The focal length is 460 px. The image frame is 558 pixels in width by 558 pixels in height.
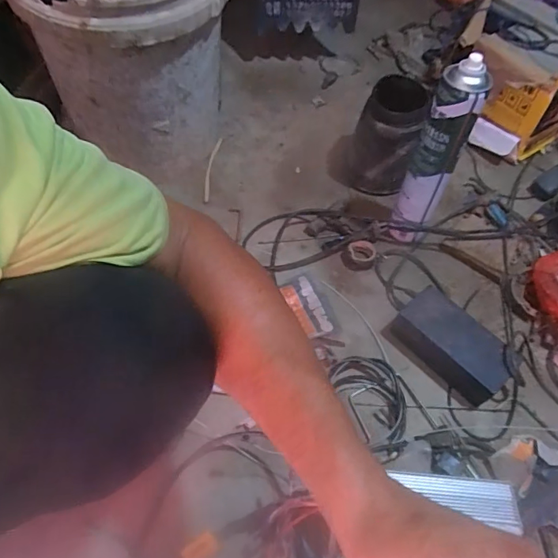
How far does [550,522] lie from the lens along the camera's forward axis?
0.55 m

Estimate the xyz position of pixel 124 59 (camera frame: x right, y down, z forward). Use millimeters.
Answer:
(-203, -289, 602)

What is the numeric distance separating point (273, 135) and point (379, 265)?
38.6 centimetres

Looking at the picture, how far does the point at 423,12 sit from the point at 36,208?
1.34m

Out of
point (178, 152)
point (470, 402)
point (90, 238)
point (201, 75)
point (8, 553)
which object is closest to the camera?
point (90, 238)

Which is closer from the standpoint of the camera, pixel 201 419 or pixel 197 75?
pixel 201 419

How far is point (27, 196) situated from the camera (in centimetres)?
21.6

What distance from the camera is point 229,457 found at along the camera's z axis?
0.60 metres

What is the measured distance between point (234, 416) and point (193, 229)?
0.35m

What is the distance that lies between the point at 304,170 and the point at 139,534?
675 millimetres

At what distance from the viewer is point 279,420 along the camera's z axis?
0.28m

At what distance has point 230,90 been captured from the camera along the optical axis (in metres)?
1.02

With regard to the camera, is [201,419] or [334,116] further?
[334,116]

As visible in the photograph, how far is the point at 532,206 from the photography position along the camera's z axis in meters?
0.88

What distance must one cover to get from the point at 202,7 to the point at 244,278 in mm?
459

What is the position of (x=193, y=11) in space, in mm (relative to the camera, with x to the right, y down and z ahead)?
(-111, -348, 597)

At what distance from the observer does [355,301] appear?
73.8 cm

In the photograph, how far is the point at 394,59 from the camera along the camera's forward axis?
3.706ft

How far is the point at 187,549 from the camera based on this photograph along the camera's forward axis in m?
0.50

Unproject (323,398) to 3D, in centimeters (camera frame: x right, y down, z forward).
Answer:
(2.7, 7.2, 27.7)

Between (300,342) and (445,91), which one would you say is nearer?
(300,342)

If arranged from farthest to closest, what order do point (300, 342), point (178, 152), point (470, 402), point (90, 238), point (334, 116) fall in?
1. point (334, 116)
2. point (178, 152)
3. point (470, 402)
4. point (300, 342)
5. point (90, 238)

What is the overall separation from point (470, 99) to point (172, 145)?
0.48 metres
